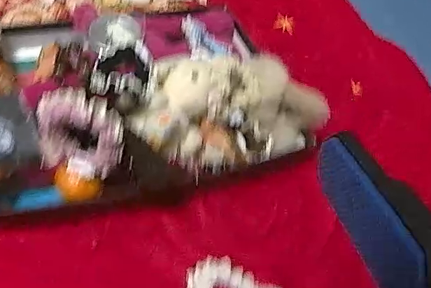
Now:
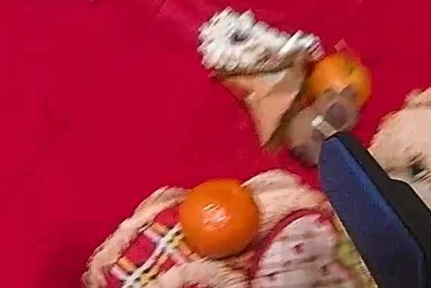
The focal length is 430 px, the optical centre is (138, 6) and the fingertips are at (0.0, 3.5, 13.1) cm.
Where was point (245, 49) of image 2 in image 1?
out of view
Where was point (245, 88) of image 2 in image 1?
out of view
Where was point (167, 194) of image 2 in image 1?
out of view
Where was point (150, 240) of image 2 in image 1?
out of view
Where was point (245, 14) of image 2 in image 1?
[224, 260]
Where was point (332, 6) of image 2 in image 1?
[303, 242]
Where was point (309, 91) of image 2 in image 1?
out of view
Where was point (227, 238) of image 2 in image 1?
out of view
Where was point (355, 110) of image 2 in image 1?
out of view
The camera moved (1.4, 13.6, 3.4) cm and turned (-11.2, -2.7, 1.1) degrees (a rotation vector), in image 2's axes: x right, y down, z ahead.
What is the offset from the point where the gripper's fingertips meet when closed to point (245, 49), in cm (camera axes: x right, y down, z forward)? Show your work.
In image 1: out of view, so can't triangulate
Depth ≈ 24.2 cm
Right of the camera ≈ 6.2 cm
Down from the camera ≈ 2.4 cm
Offset = (right, down, depth) - fingertips = (6.2, 2.4, 24.2) - (0.0, 3.5, 13.1) = (6.2, -1.1, 11.1) cm
Between the fingers? no
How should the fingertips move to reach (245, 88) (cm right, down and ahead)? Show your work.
In image 1: out of view, so can't triangulate
Depth ≈ 23.8 cm
Right of the camera ≈ 6.1 cm
Down from the camera ≈ 4.7 cm
Offset = (right, down, depth) - fingertips = (6.1, 4.7, 23.8) - (0.0, 3.5, 13.1) = (6.1, 1.2, 10.7) cm
Between the fingers? no
